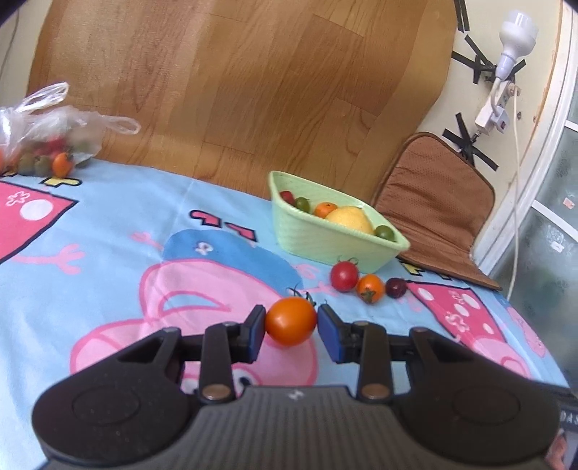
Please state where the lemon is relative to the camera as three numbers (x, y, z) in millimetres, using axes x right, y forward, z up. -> (63, 298, 35)
